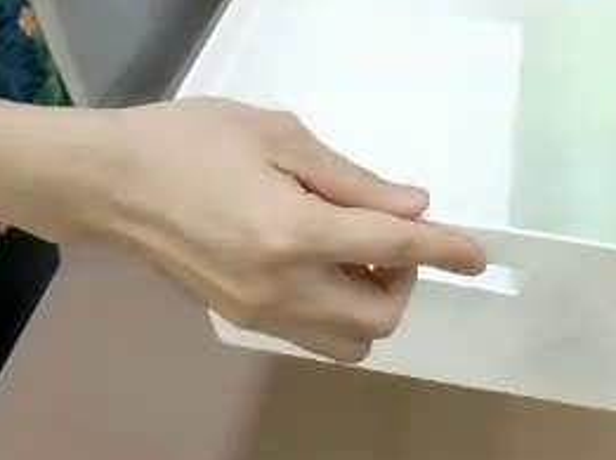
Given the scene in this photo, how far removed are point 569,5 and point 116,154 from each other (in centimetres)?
40.4

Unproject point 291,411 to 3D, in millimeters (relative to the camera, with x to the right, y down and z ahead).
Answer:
(-11, 121, 563)

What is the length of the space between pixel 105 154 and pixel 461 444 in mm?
320

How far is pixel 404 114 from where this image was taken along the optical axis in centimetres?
55.2

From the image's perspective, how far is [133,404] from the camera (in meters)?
0.582

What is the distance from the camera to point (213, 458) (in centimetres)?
54.3

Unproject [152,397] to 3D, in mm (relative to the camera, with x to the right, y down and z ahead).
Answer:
(-109, 116, 585)

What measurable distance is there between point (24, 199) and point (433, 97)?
1.033ft

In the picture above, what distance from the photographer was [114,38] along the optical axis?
2353mm

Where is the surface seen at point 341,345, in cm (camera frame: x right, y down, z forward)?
(1.3, 4.6, 34.0)

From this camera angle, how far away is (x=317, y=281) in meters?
0.313

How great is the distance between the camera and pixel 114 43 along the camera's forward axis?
92.72 inches

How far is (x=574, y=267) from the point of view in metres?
0.336

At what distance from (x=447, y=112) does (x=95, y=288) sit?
31.0 centimetres

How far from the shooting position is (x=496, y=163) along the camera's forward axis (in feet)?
1.692

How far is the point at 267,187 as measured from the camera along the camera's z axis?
306 mm
